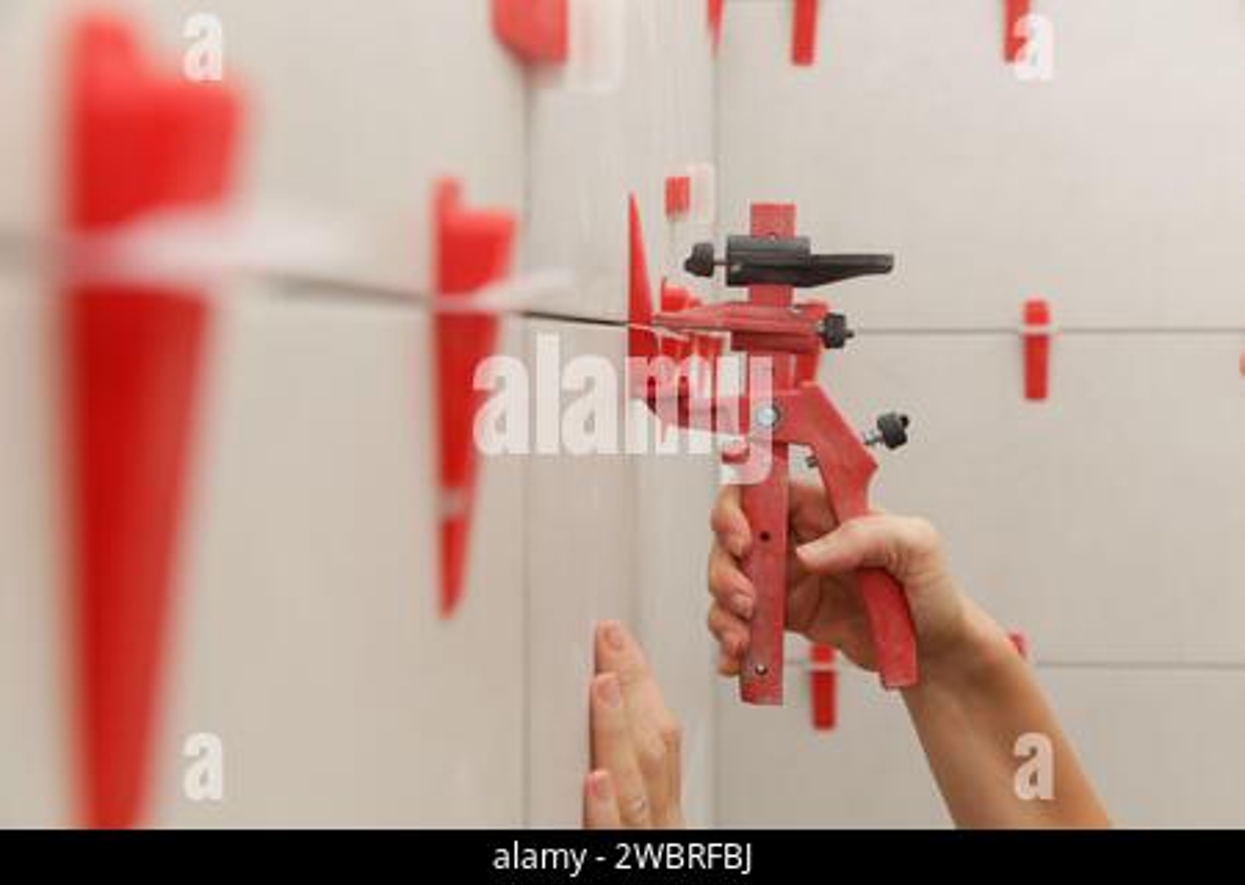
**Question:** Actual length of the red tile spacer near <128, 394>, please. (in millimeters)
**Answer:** 90 millimeters

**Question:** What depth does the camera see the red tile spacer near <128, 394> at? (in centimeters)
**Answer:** 27.4 centimeters

